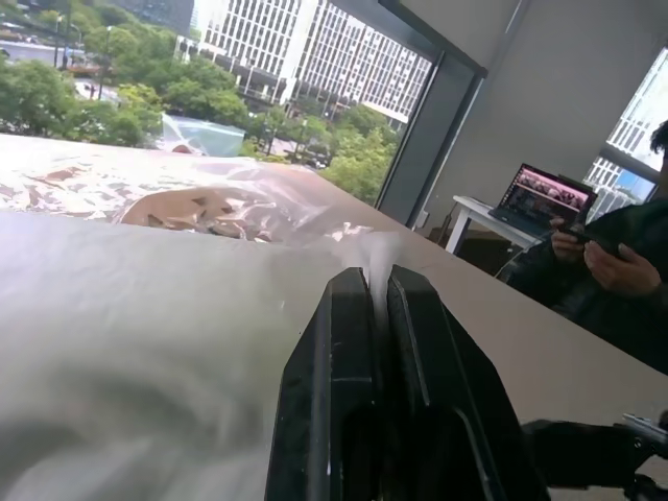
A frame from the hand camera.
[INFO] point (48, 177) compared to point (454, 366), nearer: point (454, 366)
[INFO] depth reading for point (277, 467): 0.057 meters
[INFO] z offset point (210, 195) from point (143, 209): 0.073 meters
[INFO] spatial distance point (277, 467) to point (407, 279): 0.043 meters
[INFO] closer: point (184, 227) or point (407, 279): point (407, 279)
